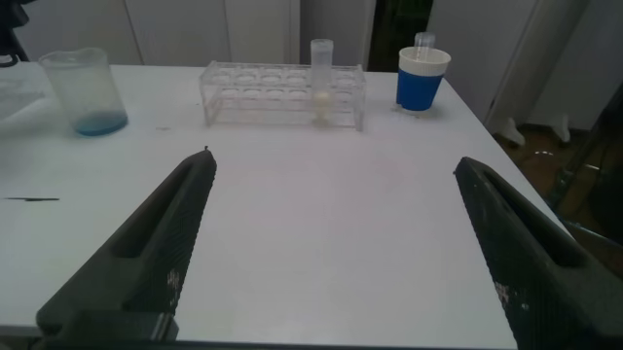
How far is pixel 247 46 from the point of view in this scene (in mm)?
1244

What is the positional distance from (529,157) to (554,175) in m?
0.154

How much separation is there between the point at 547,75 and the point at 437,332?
76.31 inches

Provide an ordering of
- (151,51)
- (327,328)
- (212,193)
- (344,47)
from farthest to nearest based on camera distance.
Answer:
1. (151,51)
2. (344,47)
3. (212,193)
4. (327,328)

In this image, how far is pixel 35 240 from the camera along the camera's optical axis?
0.311 meters

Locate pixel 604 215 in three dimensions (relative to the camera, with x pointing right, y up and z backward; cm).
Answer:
(119.3, -15.1, -126.3)

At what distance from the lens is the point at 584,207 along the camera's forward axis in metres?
1.370

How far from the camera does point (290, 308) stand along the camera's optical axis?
0.263 metres

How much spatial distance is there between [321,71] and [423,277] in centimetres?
30.8

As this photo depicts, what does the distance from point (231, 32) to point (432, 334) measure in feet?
4.394

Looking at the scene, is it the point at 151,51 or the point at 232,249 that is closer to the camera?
the point at 232,249

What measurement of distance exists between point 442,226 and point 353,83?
26.2 centimetres

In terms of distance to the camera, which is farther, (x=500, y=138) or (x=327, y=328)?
(x=500, y=138)

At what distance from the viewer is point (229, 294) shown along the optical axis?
272mm

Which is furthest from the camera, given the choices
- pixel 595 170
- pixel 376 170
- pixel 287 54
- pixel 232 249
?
pixel 595 170

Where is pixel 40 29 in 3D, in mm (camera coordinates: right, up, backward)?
(-1059, 586, -1232)

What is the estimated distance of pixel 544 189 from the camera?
4.786ft

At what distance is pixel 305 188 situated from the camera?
1.242 feet

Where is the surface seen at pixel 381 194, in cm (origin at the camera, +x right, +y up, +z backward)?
(8.5, -2.0, -37.2)

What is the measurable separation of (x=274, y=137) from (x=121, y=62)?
1.272 metres

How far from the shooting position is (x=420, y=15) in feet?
7.902

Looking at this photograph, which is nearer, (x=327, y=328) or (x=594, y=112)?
(x=327, y=328)

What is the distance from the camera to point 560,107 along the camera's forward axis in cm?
175.1
